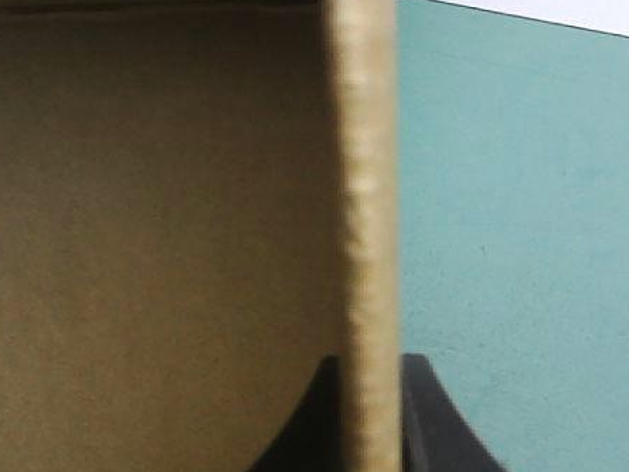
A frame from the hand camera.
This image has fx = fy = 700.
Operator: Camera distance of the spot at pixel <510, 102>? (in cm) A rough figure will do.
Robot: Approximately 54 centimetres.
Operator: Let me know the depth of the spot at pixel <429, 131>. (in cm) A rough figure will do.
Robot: Approximately 53 centimetres.
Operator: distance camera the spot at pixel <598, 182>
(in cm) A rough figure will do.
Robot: Approximately 50 centimetres.
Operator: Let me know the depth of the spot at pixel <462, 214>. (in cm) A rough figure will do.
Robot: Approximately 50 centimetres.
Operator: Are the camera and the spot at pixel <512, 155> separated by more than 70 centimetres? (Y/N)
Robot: N.
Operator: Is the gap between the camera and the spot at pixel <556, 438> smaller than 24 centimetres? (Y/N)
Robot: N.
